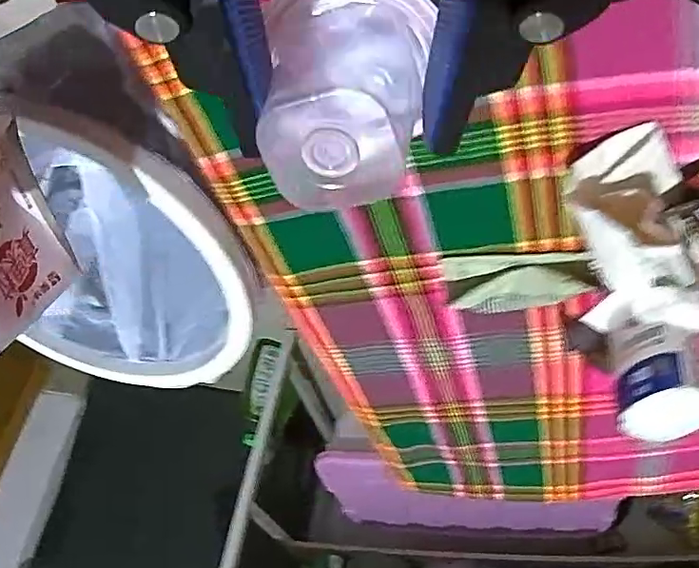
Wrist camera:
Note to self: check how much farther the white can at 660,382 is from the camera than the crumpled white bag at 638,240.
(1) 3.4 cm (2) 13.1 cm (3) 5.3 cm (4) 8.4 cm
3
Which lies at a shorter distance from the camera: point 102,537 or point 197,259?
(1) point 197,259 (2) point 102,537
1
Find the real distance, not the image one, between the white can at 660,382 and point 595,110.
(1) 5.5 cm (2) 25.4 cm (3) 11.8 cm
3
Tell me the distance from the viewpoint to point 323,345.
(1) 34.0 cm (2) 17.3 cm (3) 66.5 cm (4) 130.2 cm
1
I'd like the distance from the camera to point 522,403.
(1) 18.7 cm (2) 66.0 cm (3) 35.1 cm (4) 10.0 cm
3
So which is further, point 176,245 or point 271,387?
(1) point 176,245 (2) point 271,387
2
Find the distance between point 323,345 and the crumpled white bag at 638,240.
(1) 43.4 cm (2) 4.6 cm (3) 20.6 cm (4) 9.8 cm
3
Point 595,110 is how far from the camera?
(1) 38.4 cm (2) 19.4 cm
2
